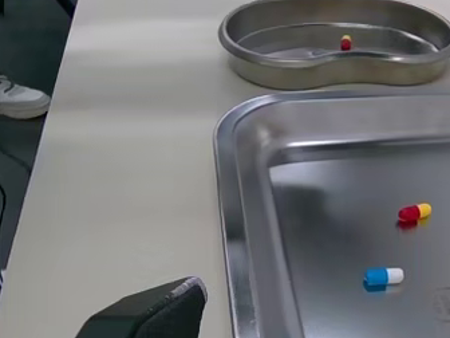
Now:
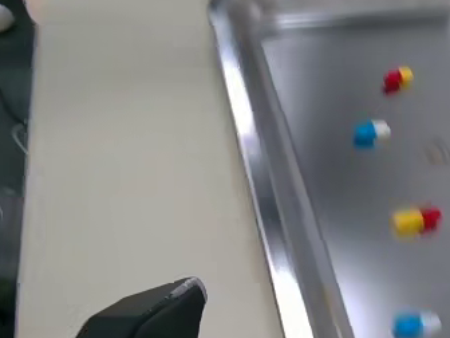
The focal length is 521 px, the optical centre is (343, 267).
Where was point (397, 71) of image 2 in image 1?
[415, 208]
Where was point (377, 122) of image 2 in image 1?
[390, 268]
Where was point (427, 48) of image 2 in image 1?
[447, 177]
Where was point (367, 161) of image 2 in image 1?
[376, 311]
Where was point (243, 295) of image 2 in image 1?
out of view
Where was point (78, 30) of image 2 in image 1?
[80, 149]
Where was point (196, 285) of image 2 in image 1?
on the gripper
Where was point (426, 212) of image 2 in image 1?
out of view
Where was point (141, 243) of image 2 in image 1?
out of view
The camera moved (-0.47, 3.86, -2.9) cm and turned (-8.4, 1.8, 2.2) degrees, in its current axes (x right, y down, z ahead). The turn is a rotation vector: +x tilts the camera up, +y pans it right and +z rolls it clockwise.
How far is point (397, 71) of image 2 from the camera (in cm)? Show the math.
Match in image 1: (415, 208)
Lens distortion: small
Without the rotation = (415, 208) rotated by (8.4, -1.8, -2.2) degrees = (396, 127)
Disparity in y = 127 - 71 = 56 px
Pixels from centre = 127 - 267 = -140 px
Depth = (focal length · move down - pixels from centre · move ahead) / disparity = (521 · 3.86 - (-140) · (-2.9)) / 56 = (2011.06 - 406) / 56 = 1605.06 / 56 = 28.7 cm
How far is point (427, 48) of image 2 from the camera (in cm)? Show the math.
Match in image 1: (447, 177)
Lens distortion: small
Without the rotation = (447, 177) rotated by (8.4, -1.8, -2.2) degrees = (429, 93)
Disparity in y = 93 - 48 = 45 px
Pixels from centre = 93 - 267 = -174 px
Depth = (focal length · move down - pixels from centre · move ahead) / disparity = (521 · 3.86 - (-174) · (-2.9)) / 45 = (2011.06 - 504.6) / 45 = 1506.46 / 45 = 33.5 cm
